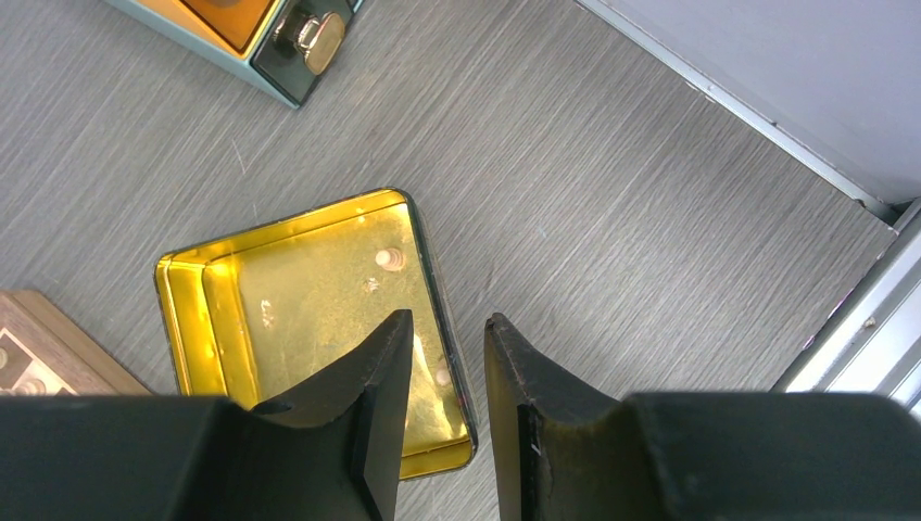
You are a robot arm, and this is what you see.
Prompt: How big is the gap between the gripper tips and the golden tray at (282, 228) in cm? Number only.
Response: 19.1

